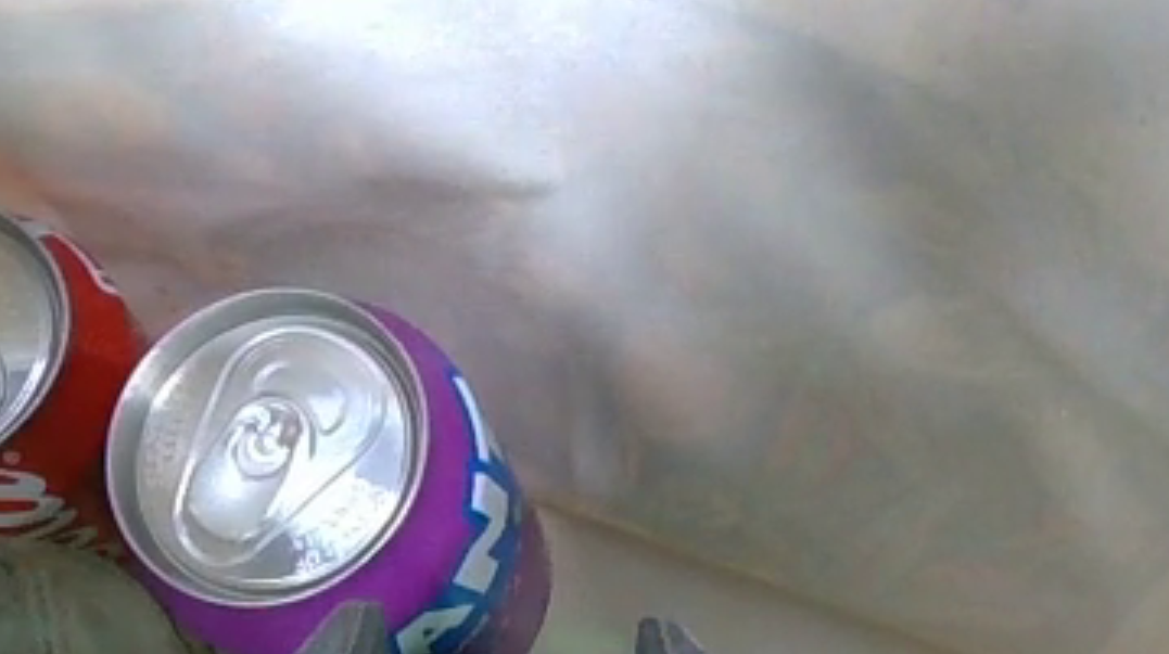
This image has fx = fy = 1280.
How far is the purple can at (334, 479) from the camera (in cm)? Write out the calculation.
Real size ≈ 6.8 cm
Edges: (109, 479), (516, 479)
Apparent size = 516 - 109 = 407 px
Distance from the camera = focal length * real size / apparent size = 1280 * 6.8 / 407 = 21.4 cm
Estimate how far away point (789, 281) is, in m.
0.200
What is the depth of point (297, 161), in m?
0.208
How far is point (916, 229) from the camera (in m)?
0.178
